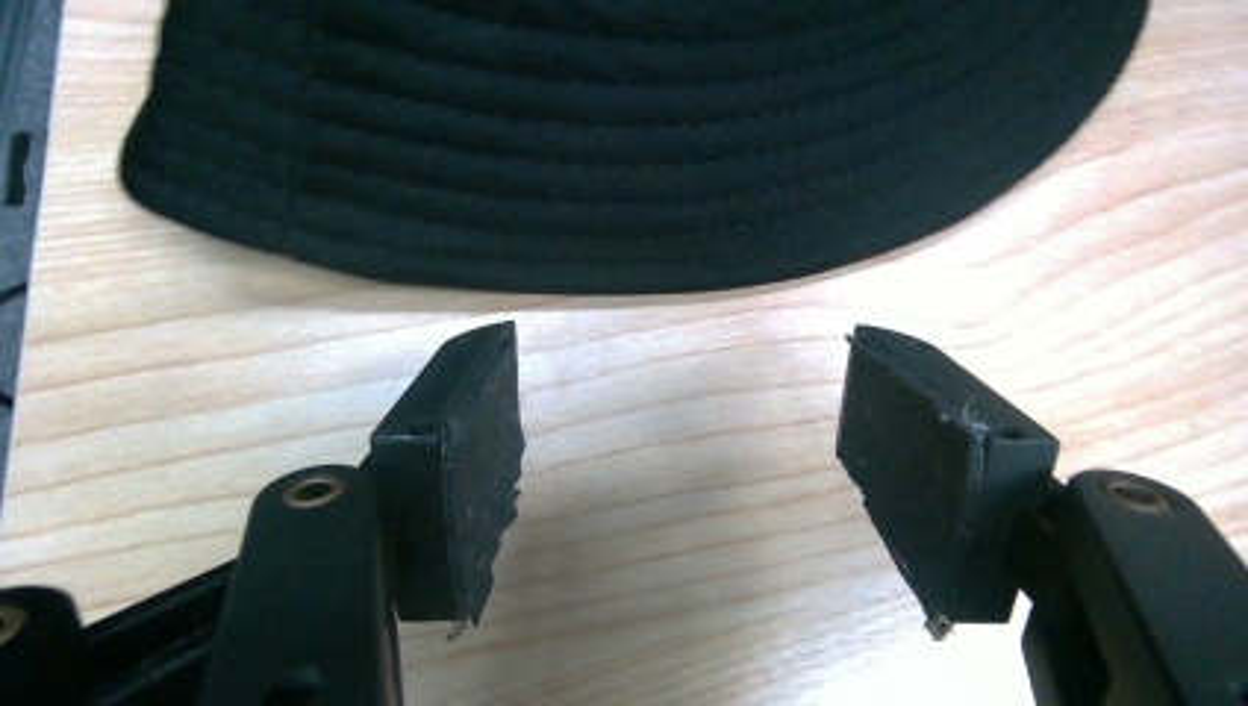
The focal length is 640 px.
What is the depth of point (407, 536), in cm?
7.3
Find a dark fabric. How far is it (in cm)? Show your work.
Location: (531, 145)
Edge pixels: (128, 145), (1058, 145)
Size in pixels = 1058 - 128 = 930 px
Physical size ≈ 20.1 cm
Depth = focal length * physical size / size in pixels = 640 * 20.1 / 930 = 13.8 cm
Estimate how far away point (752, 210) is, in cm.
13.9
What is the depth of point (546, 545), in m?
0.12
